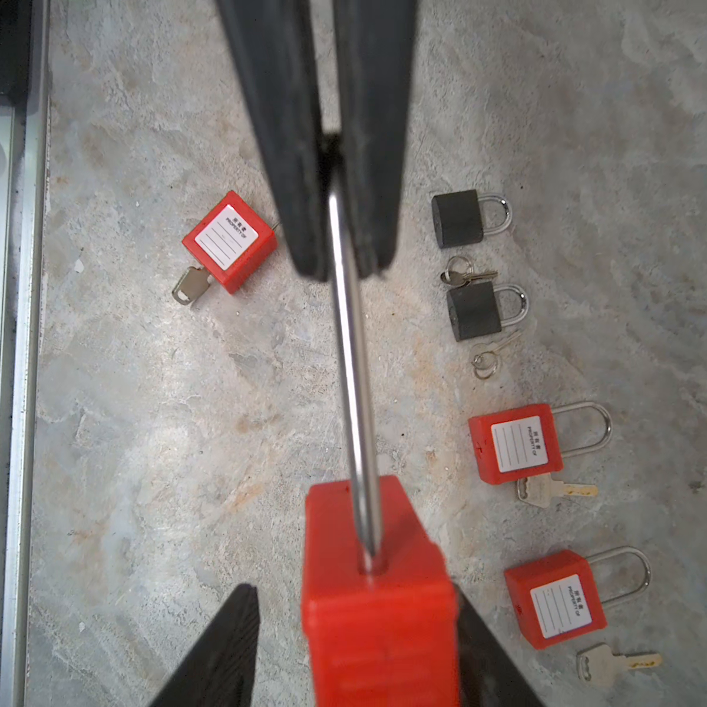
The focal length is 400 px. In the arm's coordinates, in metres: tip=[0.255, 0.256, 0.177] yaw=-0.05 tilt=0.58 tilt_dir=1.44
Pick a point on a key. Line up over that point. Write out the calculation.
Key: pixel (192, 286)
Spot straight below the gripper: (332, 607)
Error right in the picture ≈ -0.081 m
Error up in the picture ≈ 0.123 m
Picture right, in the arm's axes = (cos(yaw), sin(yaw)) = (cos(-0.05), sin(-0.05)) = (0.999, -0.050)
Picture up, in the arm's axes = (-sin(yaw), cos(yaw)) = (0.050, 0.999)
Move = error right × picture right + error up × picture up = -0.081 × (0.999, -0.050) + 0.123 × (0.050, 0.999) = (-0.075, 0.127) m
Target = tip + move = (0.255, 0.256) + (-0.075, 0.127) = (0.180, 0.383) m
Distance to move = √((-0.075)² + 0.127²) = 0.147 m
Already lined up (within 0.02 m)? 0.147 ≥ 0.02, so no
